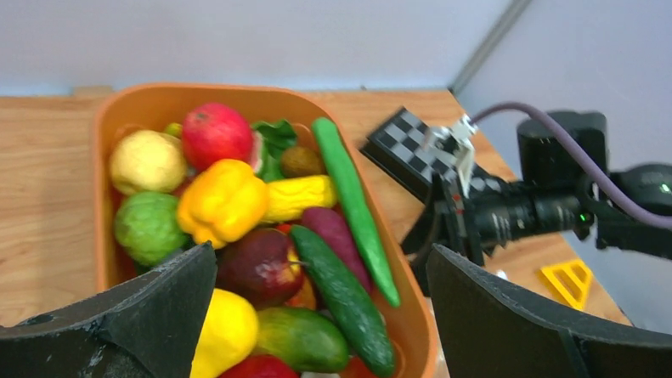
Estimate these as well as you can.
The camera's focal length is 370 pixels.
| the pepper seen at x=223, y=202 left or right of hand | Left |
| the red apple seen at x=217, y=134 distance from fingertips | 0.224 m |
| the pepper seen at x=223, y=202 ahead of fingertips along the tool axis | 0.118 m |
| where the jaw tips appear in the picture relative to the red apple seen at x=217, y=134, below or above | Below |
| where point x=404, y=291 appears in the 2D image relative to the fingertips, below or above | Below |
